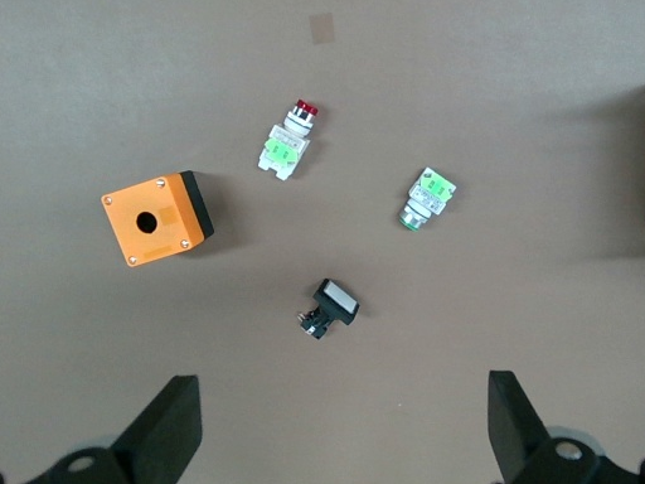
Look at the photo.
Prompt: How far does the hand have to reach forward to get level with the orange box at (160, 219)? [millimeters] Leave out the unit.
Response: 320

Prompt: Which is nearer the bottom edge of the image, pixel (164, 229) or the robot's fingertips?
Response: the robot's fingertips

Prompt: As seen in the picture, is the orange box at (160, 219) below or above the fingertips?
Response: above

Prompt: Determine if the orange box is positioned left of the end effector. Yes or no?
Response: yes

